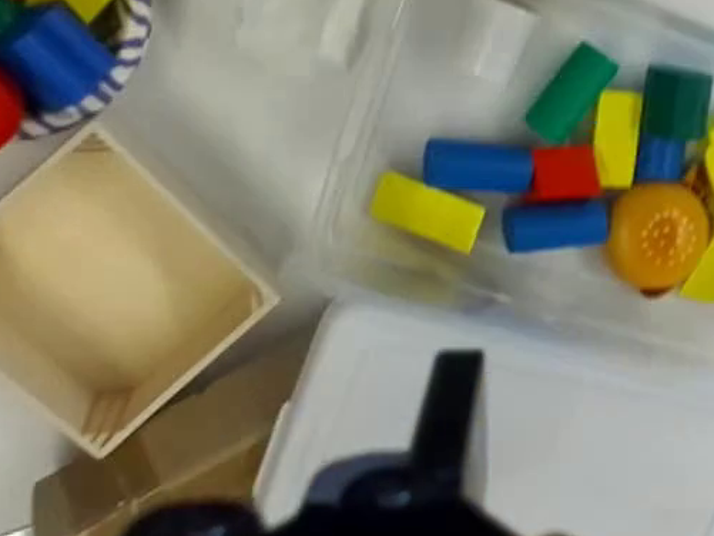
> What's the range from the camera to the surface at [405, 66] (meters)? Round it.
0.62m.
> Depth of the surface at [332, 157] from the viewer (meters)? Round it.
0.63m.
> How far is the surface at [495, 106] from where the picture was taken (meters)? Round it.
0.63m.
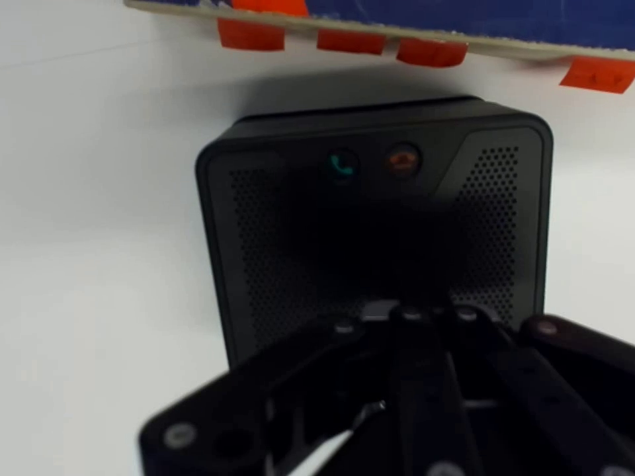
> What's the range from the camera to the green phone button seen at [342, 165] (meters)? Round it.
0.16m.
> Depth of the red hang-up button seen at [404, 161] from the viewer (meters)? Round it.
0.16m.
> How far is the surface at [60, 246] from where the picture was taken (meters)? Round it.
0.25m.
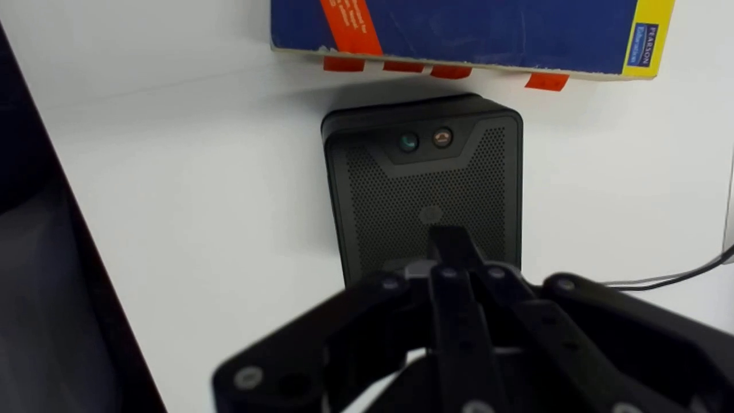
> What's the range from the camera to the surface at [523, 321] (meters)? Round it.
0.10m.
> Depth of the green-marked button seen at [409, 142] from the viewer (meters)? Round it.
0.24m.
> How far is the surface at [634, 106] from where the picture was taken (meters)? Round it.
0.32m.
